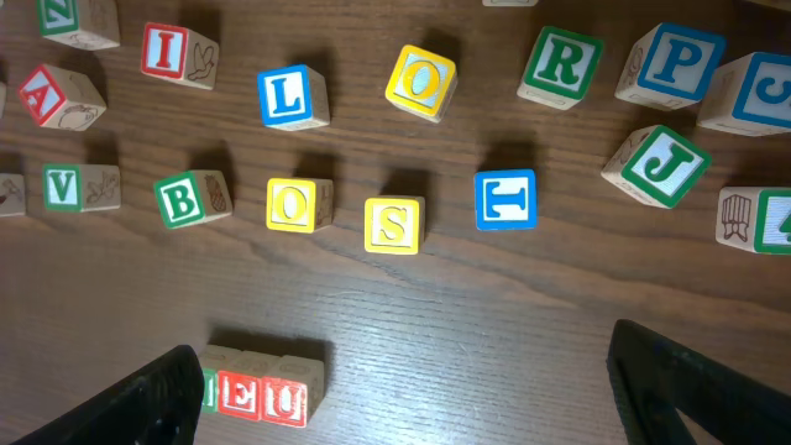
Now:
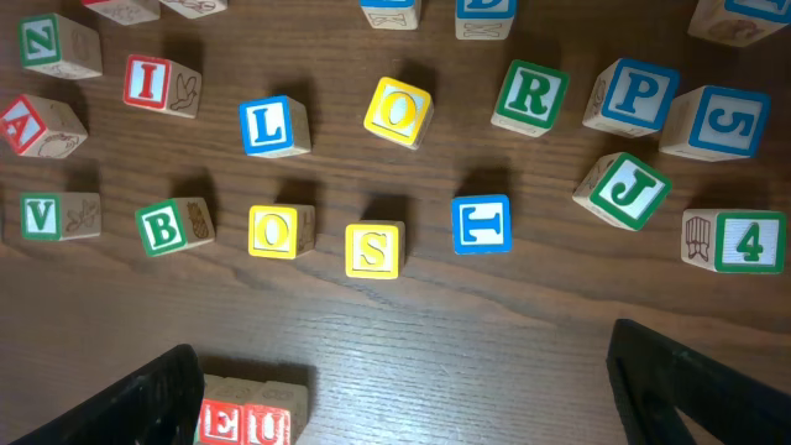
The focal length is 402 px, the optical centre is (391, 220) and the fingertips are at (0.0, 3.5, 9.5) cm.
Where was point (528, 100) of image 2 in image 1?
[559, 69]
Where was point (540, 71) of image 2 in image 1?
[573, 37]
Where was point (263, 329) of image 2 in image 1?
[280, 304]
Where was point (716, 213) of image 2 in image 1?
[758, 191]
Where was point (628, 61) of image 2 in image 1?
[669, 26]
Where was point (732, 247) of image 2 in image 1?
[774, 227]
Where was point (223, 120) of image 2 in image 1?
[240, 92]
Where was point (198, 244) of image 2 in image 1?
[216, 217]
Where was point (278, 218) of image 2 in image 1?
[296, 191]
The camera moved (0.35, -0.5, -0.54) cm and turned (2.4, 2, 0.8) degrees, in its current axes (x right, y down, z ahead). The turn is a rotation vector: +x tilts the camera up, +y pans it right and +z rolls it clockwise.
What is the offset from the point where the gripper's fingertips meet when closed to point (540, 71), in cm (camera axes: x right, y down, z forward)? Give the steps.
Same point in image 1: (573, 37)
Lens distortion: small
Without the rotation = (573, 37) rotated by (-2.4, -2, -0.8) degrees = (551, 57)
Parallax in y = 57 - 71 = -14 px
Pixels from centre = 57 - 220 = -163 px
Depth = (focal length × move down - pixels from centre × move ahead) / parallax = (402 × (-0.5) - (-163) × (-0.54)) / (-14) = (-201 - 88.02) / (-14) = -289.02 / (-14) = 20.6 cm
Right of the camera = (x - centre x) × depth / focal length = (540 - 391) × 20.6 / 402 = 7.6 cm
Down from the camera = (y - centre y) × depth / focal length = (71 - 220) × 20.6 / 402 = -7.6 cm
Offset = (right, down, depth) - fingertips = (7.6, -7.6, 20.6) - (0.0, 3.5, 9.5) = (7.6, -11.1, 11.1) cm
Would the fingertips close on that exact spot? no
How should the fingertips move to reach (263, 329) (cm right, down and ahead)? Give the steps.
Same point in image 1: (280, 304)
Lens distortion: small
Without the rotation = (280, 304) rotated by (-2.4, -2, -0.8) degrees = (265, 324)
Parallax in y = 324 - 329 = -5 px, too small to triangulate
Estimated depth ≈ 27.2 cm
Right of the camera = (x - centre x) × depth / focal length = (263 - 391) × 27.2 / 402 = -8.7 cm
Down from the camera = (y - centre y) × depth / focal length = (329 - 220) × 27.2 / 402 = 7.4 cm
Offset = (right, down, depth) - fingertips = (-8.7, 7.4, 27.2) - (0.0, 3.5, 9.5) = (-8.7, 3.9, 17.7) cm
Would the fingertips close on that exact spot? no
